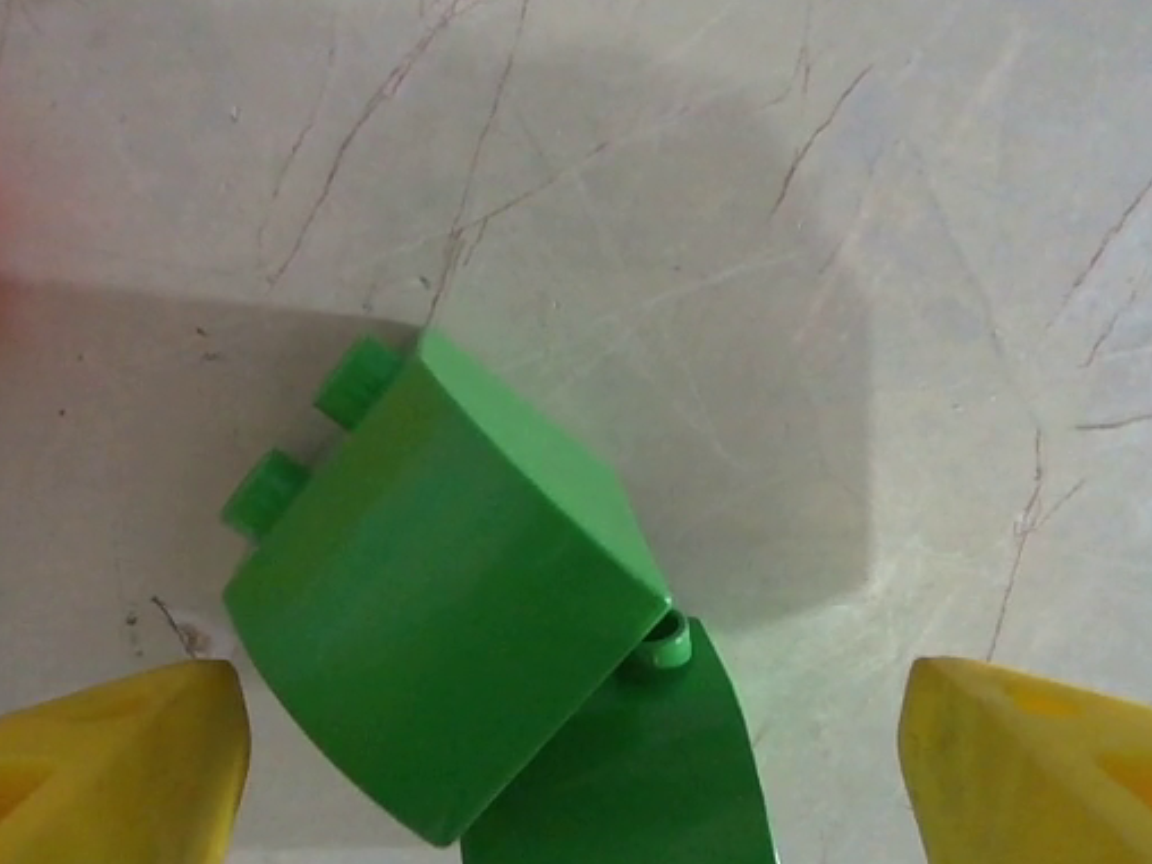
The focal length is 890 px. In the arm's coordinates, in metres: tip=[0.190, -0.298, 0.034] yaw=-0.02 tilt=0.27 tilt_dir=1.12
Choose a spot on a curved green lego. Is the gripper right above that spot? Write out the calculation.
Curved green lego: at (438, 608)
Where the gripper would land: (572, 709)
Error right in the image ≈ -0.013 m
Error up in the image ≈ 0.019 m
Image right, in the arm's axes = (cos(yaw), sin(yaw)) = (cos(-0.02), sin(-0.02)) = (1.000, -0.020)
Image up, in the arm's axes = (-sin(yaw), cos(yaw)) = (0.020, 1.000)
Move = error right × image right + error up × image up = -0.013 × (1.000, -0.020) + 0.019 × (0.020, 1.000) = (-0.013, 0.019) m
Target = tip + move = (0.190, -0.298) + (-0.013, 0.019) = (0.177, -0.279) m
Distance to move = √((-0.013)² + 0.019²) = 0.023 m
Lined up (within 0.02 m)? 0.023 ≥ 0.02, so no
